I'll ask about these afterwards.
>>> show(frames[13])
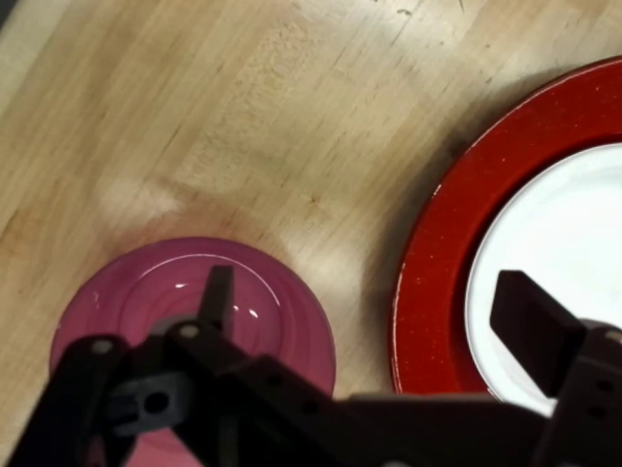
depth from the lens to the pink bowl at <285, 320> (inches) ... 8.7
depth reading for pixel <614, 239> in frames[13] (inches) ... 10.2
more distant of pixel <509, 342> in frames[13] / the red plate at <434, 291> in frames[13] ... red plate at <434, 291> in frames[13]
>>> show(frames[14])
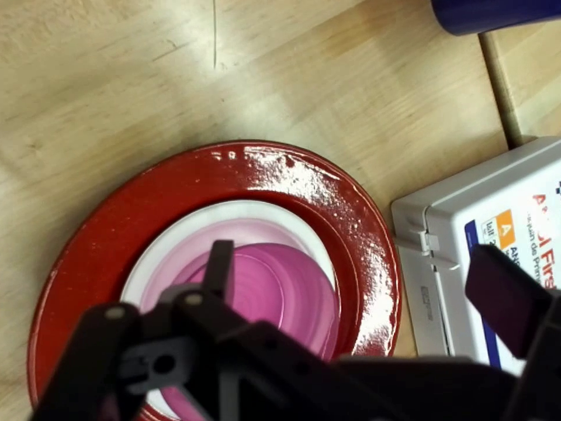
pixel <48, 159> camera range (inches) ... 9.3
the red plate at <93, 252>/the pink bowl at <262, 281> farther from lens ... pink bowl
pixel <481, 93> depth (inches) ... 14.9
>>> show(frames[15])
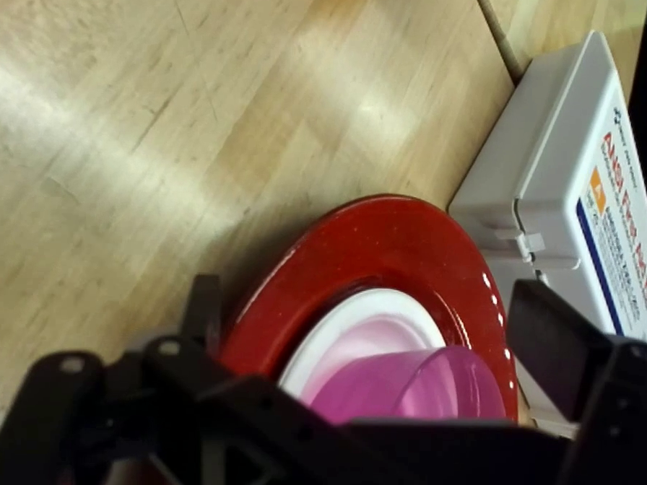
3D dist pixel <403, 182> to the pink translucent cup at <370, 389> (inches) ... 4.7
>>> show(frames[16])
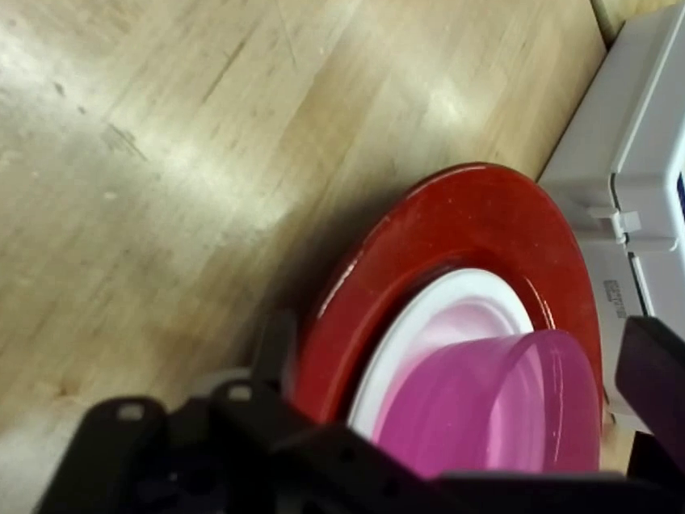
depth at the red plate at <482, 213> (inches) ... 9.3
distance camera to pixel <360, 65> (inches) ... 8.3
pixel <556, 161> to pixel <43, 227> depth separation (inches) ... 7.6
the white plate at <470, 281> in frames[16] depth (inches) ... 9.2
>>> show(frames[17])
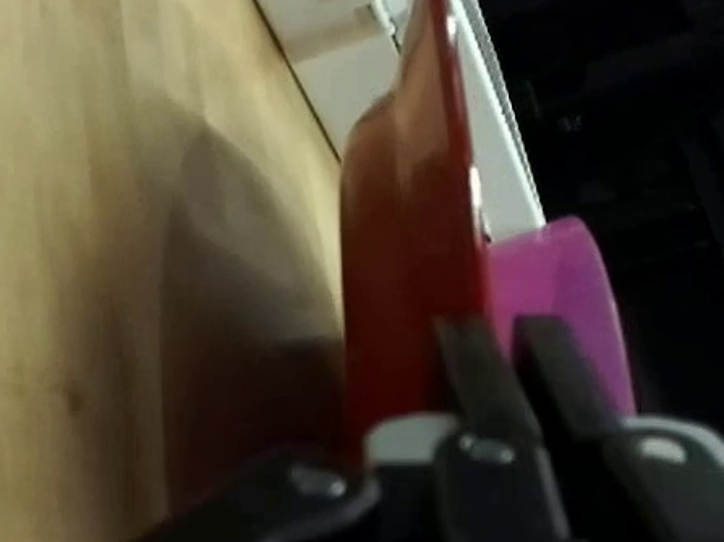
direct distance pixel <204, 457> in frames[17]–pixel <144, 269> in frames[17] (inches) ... 1.5
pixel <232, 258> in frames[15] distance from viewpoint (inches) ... 7.7
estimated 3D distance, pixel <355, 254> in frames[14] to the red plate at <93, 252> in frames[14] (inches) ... 7.1
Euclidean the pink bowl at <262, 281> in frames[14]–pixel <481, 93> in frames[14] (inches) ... 10.1
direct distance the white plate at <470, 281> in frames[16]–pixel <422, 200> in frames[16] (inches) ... 1.9
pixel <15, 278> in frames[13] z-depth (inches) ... 8.6
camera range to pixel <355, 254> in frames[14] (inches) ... 12.5
